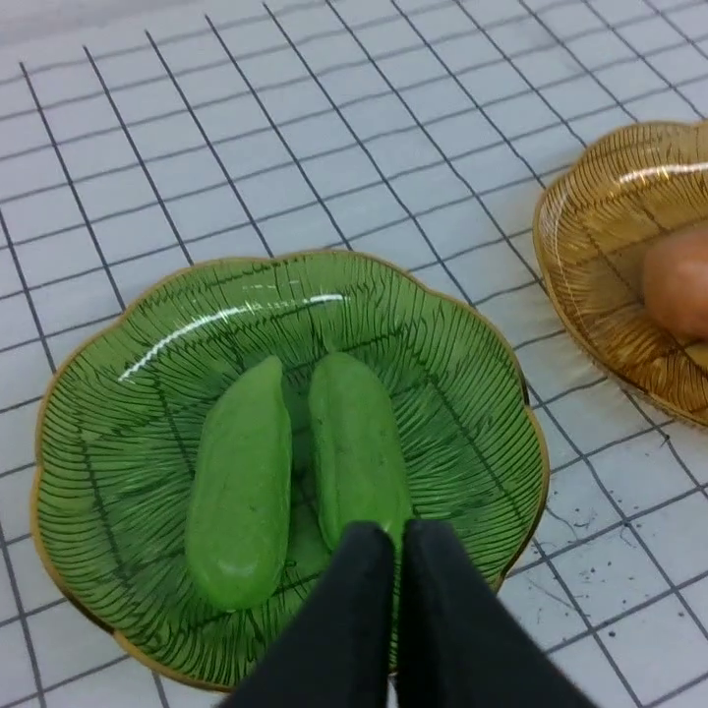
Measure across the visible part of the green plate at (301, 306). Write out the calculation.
Real span ≈ 24.5 cm
Edges: (36, 543), (516, 362)
Span in pixels = √((516 - 36)² + (543 - 362)²) = 513 px
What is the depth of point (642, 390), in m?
0.455
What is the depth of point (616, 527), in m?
0.447
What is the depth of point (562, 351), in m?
0.511
